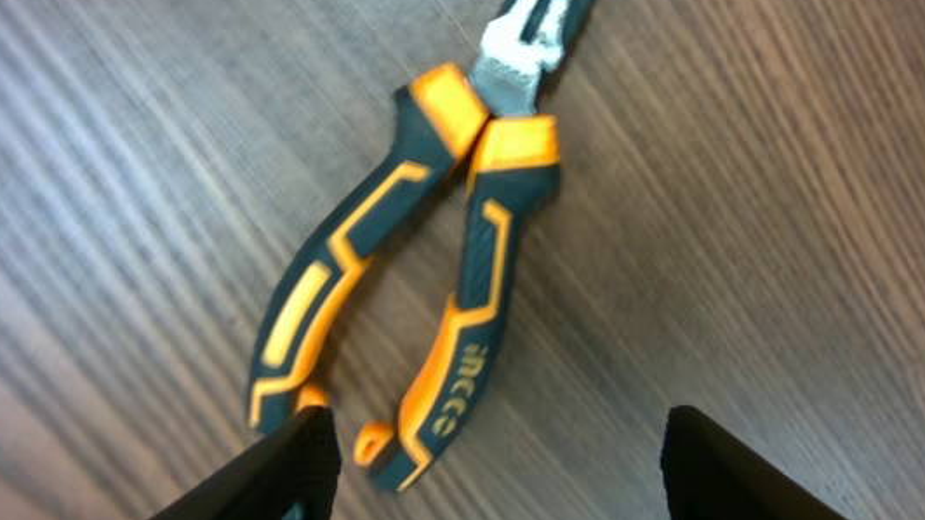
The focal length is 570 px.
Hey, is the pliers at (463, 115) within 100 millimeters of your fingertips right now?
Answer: yes
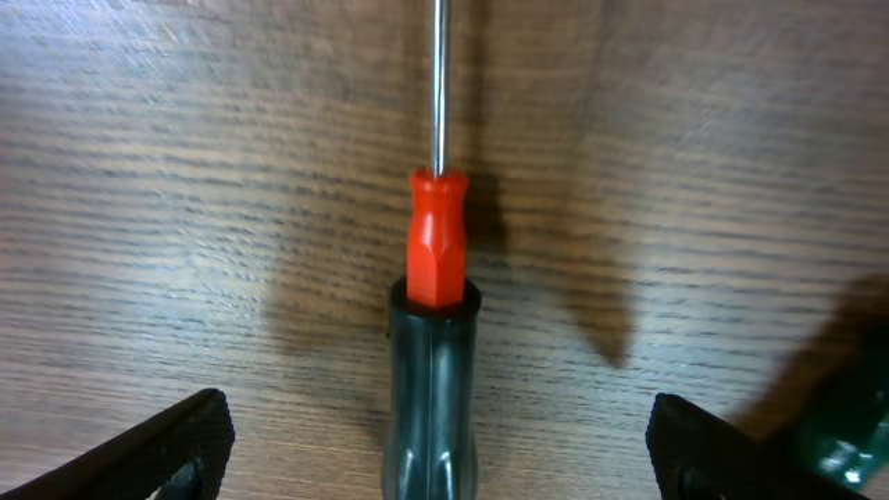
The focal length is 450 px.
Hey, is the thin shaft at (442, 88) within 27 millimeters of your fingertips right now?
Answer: no
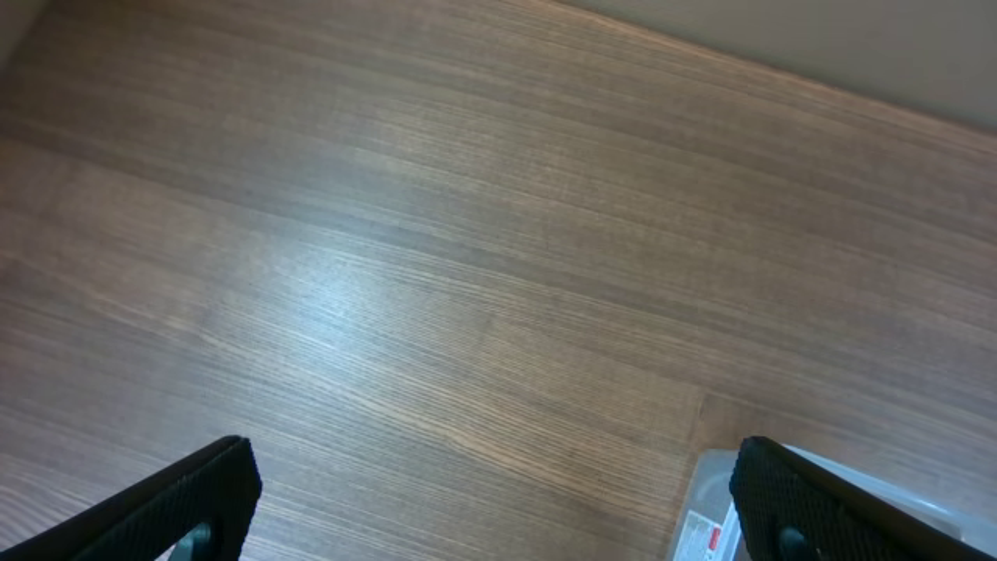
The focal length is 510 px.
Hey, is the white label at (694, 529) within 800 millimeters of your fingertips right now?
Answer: yes
